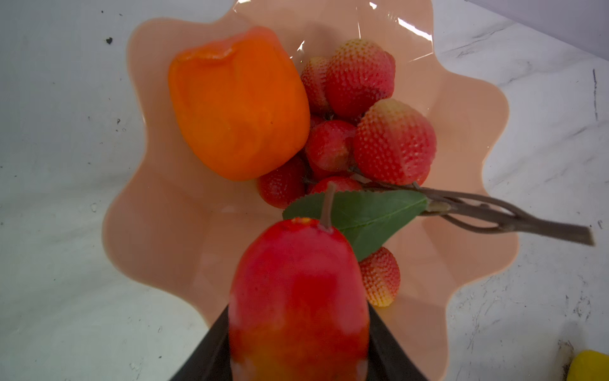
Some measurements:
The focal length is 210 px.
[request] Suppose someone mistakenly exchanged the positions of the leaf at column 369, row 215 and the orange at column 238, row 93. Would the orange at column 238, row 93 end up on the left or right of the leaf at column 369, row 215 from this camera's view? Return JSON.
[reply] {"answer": "right"}
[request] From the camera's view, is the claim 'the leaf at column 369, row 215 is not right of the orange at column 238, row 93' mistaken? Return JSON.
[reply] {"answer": "yes"}
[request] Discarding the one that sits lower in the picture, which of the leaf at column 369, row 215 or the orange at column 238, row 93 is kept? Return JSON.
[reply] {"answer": "the orange"}
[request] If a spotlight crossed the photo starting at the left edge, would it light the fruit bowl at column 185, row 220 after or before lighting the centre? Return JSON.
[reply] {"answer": "before"}
